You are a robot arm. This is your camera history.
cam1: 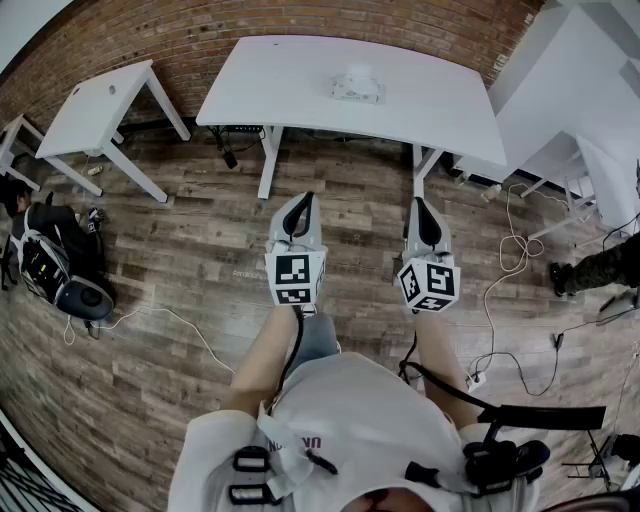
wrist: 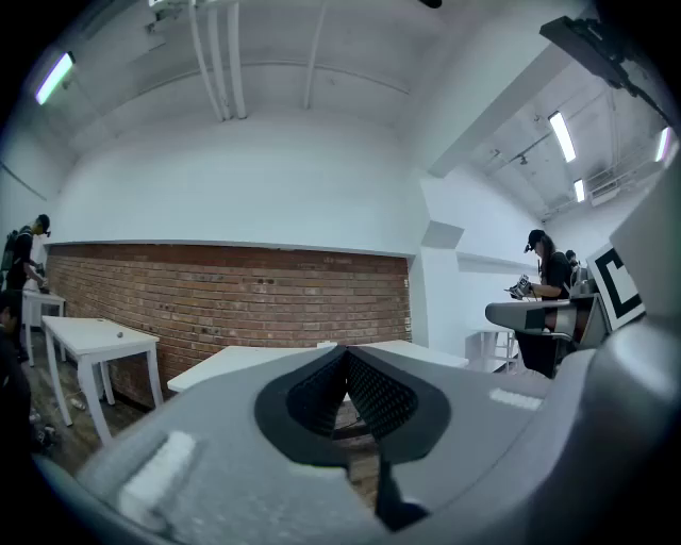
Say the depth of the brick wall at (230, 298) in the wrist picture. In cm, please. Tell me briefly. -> 90.1 centimeters, roughly.
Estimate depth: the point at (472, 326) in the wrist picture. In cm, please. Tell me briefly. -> Estimated at 125.7 centimeters.
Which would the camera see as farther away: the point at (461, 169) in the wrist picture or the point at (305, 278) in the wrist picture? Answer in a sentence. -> The point at (461, 169) in the wrist picture is deeper.
